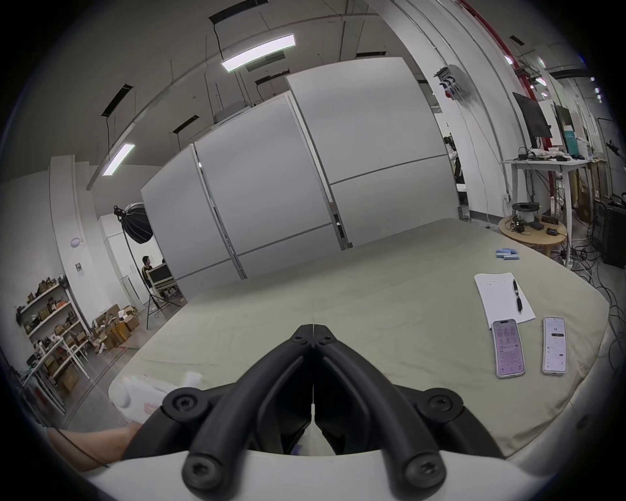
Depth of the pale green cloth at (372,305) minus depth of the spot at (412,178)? about -31.2 inches
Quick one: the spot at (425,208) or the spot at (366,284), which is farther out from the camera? the spot at (425,208)
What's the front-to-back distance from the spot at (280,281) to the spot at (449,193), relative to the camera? about 13.1 inches
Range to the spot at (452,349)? about 11.8 inches
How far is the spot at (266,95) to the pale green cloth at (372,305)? about 319.0 inches
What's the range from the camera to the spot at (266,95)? about 211.5 inches
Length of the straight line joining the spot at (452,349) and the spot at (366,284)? about 16.4 inches
